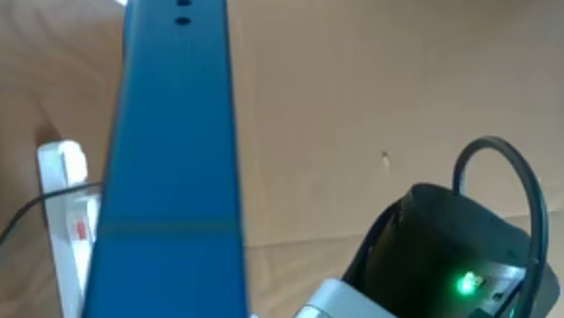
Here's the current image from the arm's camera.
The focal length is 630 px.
Question: What's the depth of the surface at (555, 165) in this frame in inches?
Answer: 36.7 inches

Question: Which is closer: the surface at (16, 22), the surface at (268, 123)?
Answer: the surface at (16, 22)

Question: Is the surface at (396, 86) set back farther from the camera than the surface at (318, 295)?
Answer: yes

